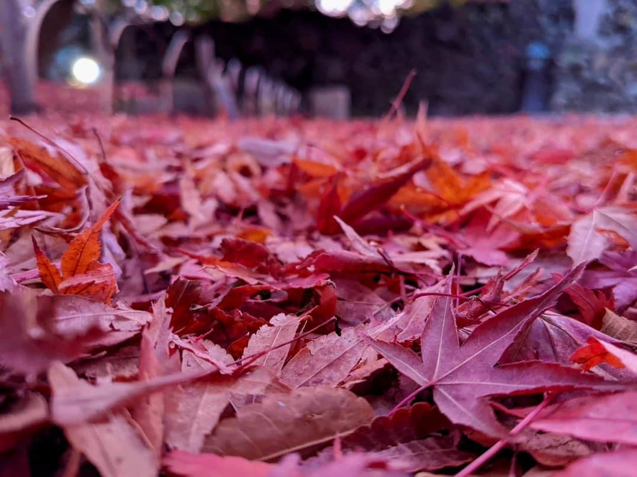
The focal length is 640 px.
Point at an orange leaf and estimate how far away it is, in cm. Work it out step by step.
Location: (84, 248)
Endpoints: (64, 277), (117, 200)
Apparent span = sqrt((117 - 64)^2 + (277 - 200)^2) = 93 px
Actual span: about 3.2 cm
Distance = focal length * actual span / apparent span = 640 * 3.2 / 93 = 22.0 cm
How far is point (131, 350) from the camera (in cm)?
20.3
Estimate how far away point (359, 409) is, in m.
0.177
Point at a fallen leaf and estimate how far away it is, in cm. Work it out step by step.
Location: (289, 424)
Endpoints: (203, 445), (368, 404)
Apparent span = sqrt((368 - 203)^2 + (445 - 404)^2) = 170 px
Actual span: about 4.6 cm
Distance = focal length * actual span / apparent span = 640 * 4.6 / 170 = 17.3 cm
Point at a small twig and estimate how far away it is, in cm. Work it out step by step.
Location: (264, 352)
Endpoints: (232, 363), (335, 319)
Apparent span = sqrt((335 - 232)^2 + (363 - 319)^2) = 112 px
Actual span: about 3.5 cm
Distance = focal length * actual span / apparent span = 640 * 3.5 / 112 = 20.0 cm
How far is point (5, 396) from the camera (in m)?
0.166
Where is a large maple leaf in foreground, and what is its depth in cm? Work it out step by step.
Location: (481, 361)
Endpoints: (397, 368), (617, 384)
Apparent span = sqrt((617 - 397)^2 + (384 - 368)^2) = 221 px
Actual span: about 6.6 cm
Distance = focal length * actual span / apparent span = 640 * 6.6 / 221 = 19.1 cm
